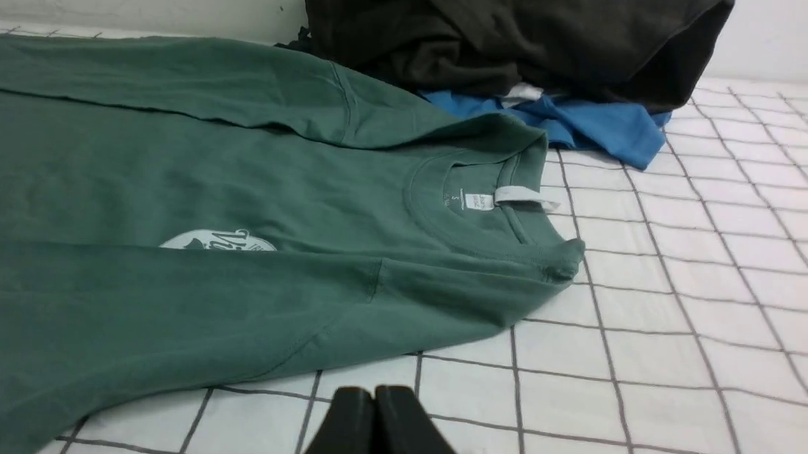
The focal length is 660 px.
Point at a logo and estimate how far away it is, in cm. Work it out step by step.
Pixel: (225, 240)
Edges: (170, 239), (263, 239)
Span in the image = 263 - 170 = 93 px
Physical span ~ 5.8 cm
Depth = focal length * physical span / span in the image = 660 * 5.8 / 93 = 41.2 cm
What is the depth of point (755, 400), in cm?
33.2
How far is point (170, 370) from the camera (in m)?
0.31
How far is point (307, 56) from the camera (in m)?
0.61
